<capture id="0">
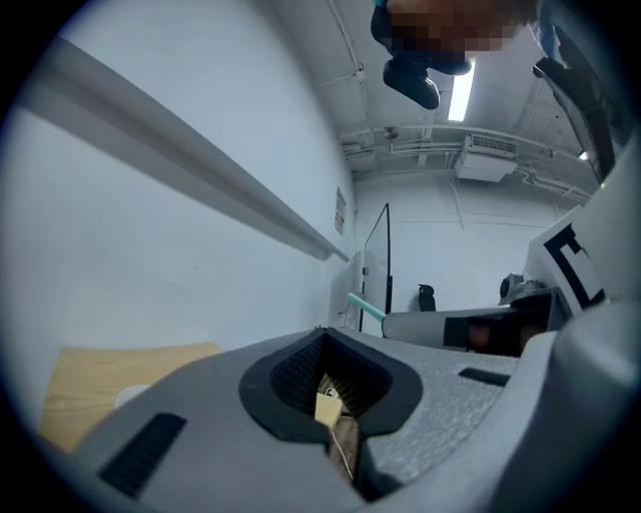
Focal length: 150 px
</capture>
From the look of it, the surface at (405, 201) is 7.4ft from the camera.
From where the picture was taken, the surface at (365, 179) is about 8.6ft away.
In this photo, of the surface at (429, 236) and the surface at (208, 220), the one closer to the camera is the surface at (208, 220).
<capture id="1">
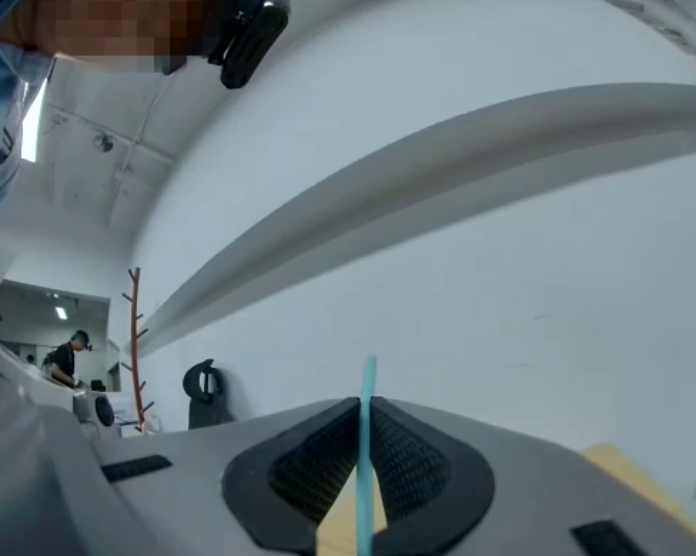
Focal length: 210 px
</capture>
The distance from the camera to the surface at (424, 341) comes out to 1.6ft.
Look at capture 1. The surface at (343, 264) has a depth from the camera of 2.1ft.
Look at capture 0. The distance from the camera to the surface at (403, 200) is 7.5ft.
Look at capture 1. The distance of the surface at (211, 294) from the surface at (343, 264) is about 2.5ft.
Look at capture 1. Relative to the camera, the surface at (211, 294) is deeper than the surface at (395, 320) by 1.6ft.
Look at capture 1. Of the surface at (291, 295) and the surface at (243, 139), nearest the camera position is the surface at (291, 295).
